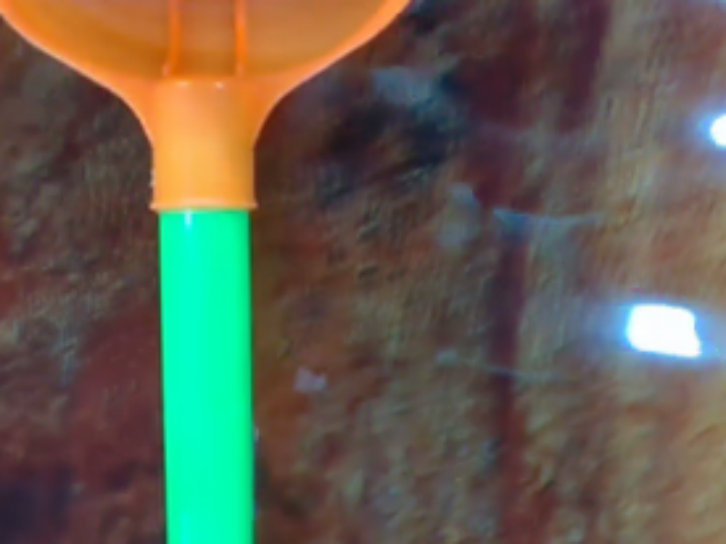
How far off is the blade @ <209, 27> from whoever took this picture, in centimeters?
Somewhere near 16.9 cm.
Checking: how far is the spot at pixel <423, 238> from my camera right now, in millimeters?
327 mm.
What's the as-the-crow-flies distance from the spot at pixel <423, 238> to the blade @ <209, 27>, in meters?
0.165 m
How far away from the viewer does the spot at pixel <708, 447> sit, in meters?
About 0.340 m from the camera.
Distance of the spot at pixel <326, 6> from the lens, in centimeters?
The camera is 17.2 cm from the spot at pixel <326, 6>.
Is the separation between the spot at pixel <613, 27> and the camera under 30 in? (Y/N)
Y
